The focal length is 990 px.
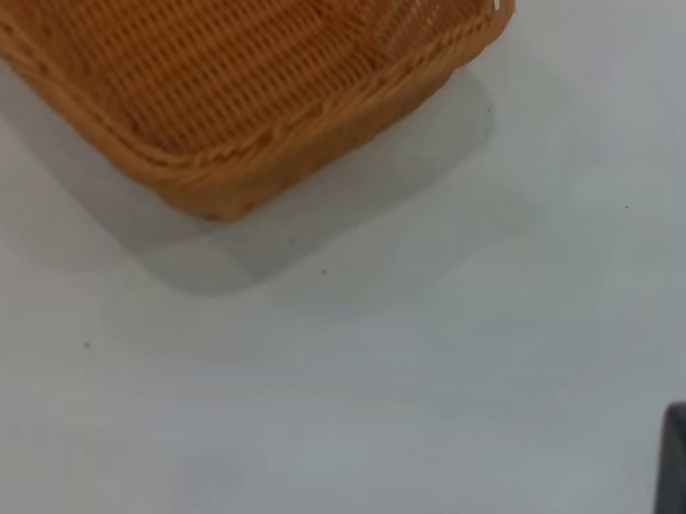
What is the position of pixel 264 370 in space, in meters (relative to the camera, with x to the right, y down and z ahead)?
(-0.035, 0.051, 0.450)

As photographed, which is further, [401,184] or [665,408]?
[401,184]

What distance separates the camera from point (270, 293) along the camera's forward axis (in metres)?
0.469

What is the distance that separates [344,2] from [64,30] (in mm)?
145

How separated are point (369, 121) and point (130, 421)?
0.555ft

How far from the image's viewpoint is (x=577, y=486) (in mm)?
432

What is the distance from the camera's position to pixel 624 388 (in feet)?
1.490

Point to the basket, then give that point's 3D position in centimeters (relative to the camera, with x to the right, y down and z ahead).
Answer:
(212, 7), at (-7.0, -13.5, 53.9)

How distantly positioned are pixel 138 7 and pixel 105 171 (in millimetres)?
98

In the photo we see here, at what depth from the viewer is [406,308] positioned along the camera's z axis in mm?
468

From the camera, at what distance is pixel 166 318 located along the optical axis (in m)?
0.460

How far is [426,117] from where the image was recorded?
0.522 m

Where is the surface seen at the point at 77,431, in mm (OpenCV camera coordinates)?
(-112, 74, 434)

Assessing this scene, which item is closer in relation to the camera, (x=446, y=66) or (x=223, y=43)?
(x=446, y=66)

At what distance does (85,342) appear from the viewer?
45.3cm

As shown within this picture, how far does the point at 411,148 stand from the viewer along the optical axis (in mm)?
512

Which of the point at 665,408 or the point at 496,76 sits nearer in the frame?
the point at 665,408

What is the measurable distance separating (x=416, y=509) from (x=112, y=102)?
0.248 meters
